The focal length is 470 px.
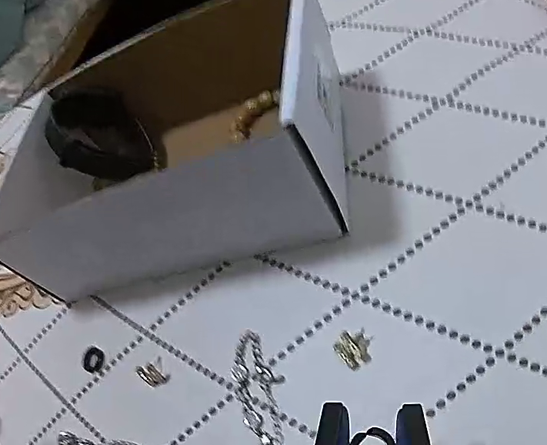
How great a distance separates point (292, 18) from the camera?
194mm

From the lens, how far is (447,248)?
0.184m

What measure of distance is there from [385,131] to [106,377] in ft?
0.615

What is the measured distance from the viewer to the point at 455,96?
0.747 ft

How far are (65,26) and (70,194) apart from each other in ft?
1.926

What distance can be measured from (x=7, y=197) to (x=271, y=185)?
159 mm

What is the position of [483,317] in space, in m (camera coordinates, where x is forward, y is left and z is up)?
(0.162, -0.078, -0.035)

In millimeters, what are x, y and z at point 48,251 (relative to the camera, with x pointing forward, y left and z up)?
(215, 112, -10)

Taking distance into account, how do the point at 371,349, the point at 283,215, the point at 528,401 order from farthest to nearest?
the point at 283,215, the point at 371,349, the point at 528,401

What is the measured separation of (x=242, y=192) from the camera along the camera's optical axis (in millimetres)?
183

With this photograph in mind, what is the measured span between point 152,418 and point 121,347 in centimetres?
4.5

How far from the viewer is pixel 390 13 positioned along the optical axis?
29.2cm

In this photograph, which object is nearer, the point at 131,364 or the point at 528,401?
the point at 528,401

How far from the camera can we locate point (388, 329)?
0.176 metres

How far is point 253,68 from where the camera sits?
0.270 meters

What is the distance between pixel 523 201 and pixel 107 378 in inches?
8.42

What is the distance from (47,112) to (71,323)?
5.20 inches

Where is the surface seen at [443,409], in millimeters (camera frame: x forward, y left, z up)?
(150, -59, -66)

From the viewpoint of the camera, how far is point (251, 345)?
0.197 m

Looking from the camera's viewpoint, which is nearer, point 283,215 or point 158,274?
point 283,215

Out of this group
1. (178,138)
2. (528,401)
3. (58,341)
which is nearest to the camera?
(528,401)

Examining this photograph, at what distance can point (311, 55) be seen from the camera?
0.648 feet
